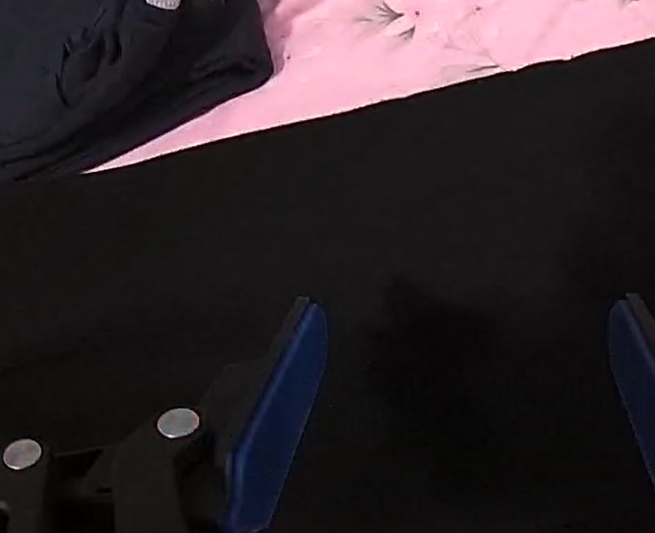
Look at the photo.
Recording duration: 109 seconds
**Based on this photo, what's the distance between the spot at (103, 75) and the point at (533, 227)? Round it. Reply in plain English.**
Measured point to point, the spot at (103, 75) and the point at (533, 227) are 0.18 m apart.

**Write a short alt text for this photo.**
Open blue-tipped gripper above black fabric

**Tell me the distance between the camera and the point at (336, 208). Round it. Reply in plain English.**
The depth at the point at (336, 208) is 0.18 m.

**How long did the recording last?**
The recording lasted 109 seconds.

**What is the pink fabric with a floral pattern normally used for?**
Fabric like that is normally used to cover a bed or another surface.

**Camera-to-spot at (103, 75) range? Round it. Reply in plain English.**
The spot at (103, 75) sits 0.22 m from the camera.

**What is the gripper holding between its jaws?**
Nothing, the jaws are open

